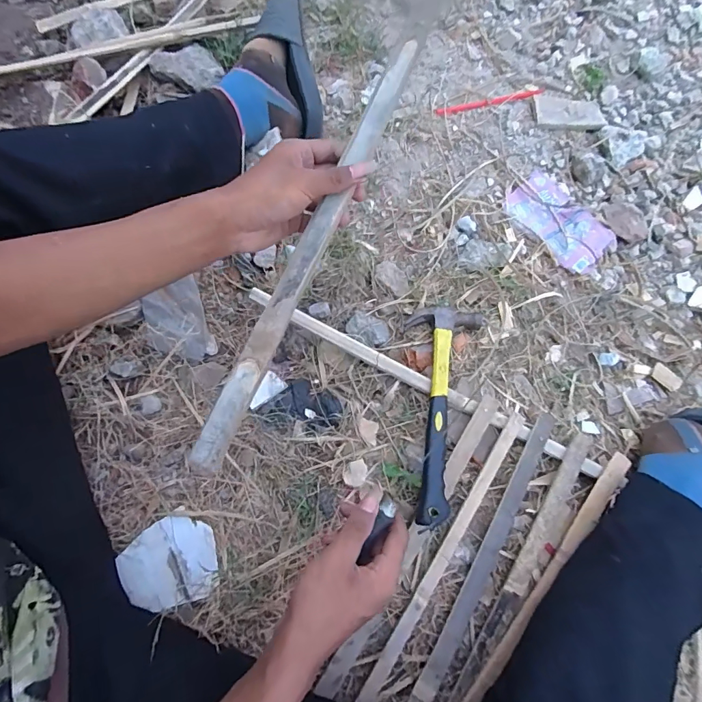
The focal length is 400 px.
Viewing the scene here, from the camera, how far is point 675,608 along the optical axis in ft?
1.206

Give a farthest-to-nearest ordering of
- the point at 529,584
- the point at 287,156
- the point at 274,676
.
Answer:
the point at 529,584, the point at 287,156, the point at 274,676

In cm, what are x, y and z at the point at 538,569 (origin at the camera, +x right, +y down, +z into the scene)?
(20.7, 24.1, 44.7)

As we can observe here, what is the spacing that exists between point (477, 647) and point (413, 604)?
74mm

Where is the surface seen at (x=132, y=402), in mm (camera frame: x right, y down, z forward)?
(-276, 65, 510)

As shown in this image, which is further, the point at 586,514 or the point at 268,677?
the point at 586,514

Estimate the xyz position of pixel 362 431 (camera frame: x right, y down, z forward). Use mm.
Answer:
(14, 97, 484)

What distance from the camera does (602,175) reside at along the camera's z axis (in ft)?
2.035

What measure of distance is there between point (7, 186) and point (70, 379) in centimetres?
22.0

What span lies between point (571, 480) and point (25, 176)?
0.672 meters

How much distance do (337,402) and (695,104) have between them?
75.2 cm

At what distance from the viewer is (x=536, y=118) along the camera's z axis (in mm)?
651

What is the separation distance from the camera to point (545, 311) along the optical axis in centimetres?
55.7

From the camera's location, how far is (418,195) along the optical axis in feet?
1.962

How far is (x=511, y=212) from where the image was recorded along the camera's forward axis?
0.599 m

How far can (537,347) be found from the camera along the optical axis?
1.769 feet

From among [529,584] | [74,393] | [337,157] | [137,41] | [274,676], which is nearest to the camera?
[274,676]

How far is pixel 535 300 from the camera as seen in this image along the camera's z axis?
1.811 ft

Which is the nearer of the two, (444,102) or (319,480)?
(319,480)

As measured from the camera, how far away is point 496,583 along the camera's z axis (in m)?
0.446

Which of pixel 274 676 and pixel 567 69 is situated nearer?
pixel 274 676

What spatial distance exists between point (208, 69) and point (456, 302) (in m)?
0.515

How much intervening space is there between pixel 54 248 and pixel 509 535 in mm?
517
